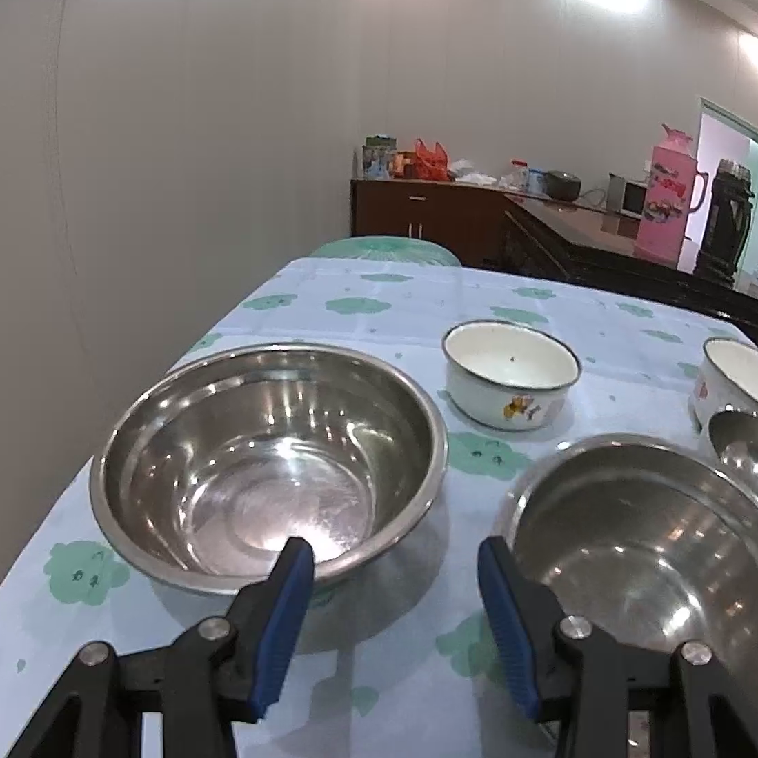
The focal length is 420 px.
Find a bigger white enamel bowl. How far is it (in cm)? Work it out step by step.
Pixel: (487, 387)
Endpoints: (447, 363), (568, 389)
Apparent size = sqrt((568 - 447)^2 + (389 - 363)^2) = 124 px
Actual size: about 8.4 cm
Distance from the camera = focal length * actual size / apparent size = 420 * 8.4 / 124 = 28.5 cm
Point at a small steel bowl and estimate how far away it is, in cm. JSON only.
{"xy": [752, 446], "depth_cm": 22.5}
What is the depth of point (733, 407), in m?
0.232
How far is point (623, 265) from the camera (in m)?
0.759
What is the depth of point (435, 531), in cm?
22.5
